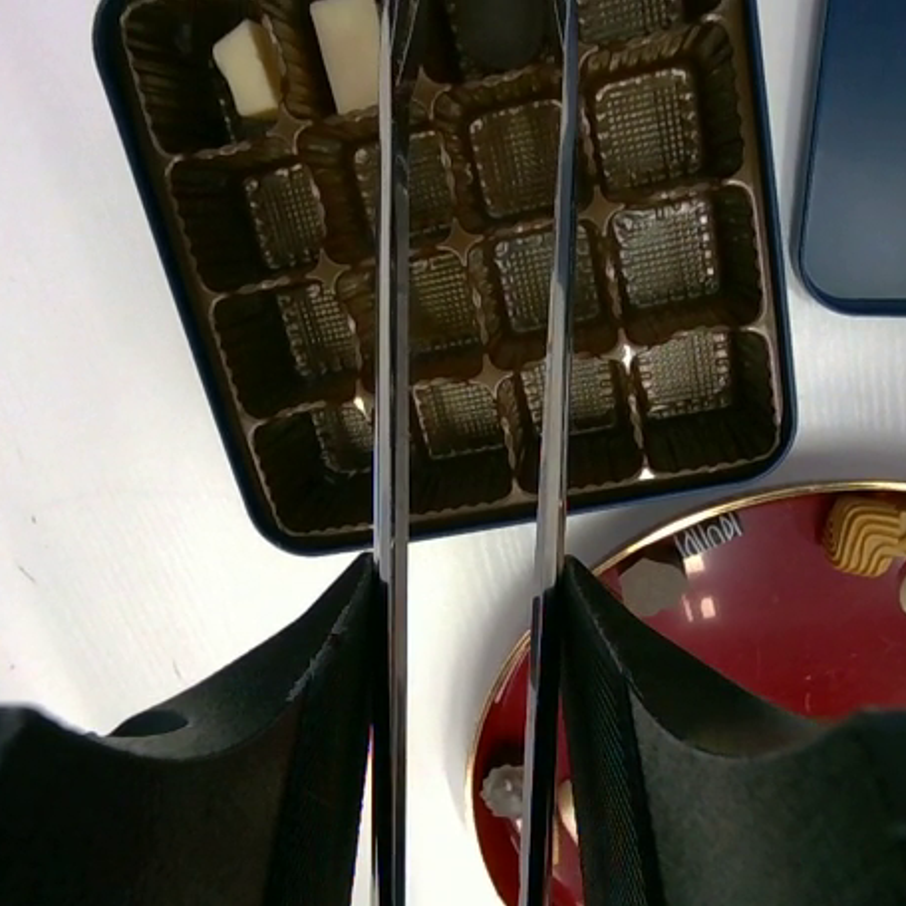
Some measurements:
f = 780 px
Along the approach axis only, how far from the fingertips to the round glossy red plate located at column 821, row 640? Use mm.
70

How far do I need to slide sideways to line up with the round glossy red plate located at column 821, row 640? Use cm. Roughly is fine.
right by 14

